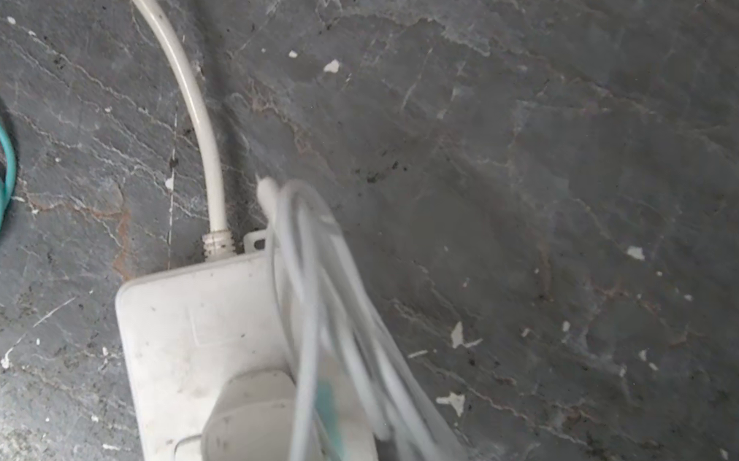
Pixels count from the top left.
Need the farther of the spot at 512,95 and the spot at 243,362 from the camera.
the spot at 512,95
What is the depth value of the spot at 117,10? Answer in centimeters.
The spot at 117,10 sits about 18.3 centimetres away.
Under 30 centimetres from the camera, the spot at 9,312?
Yep.
Give me the range from the camera to the spot at 62,233. Answer in centimeters.
Approximately 16.8 centimetres.
What's the depth to the spot at 137,184? Answer in centimeters.
Roughly 17.8 centimetres from the viewpoint.
Where along the depth axis is the spot at 71,348, counting from the camera? Answer in centimeters.
16.4 centimetres from the camera.
Distance between the spot at 71,348 and the spot at 512,95 please
Answer in centimeters.
Estimated: 19.7 centimetres.
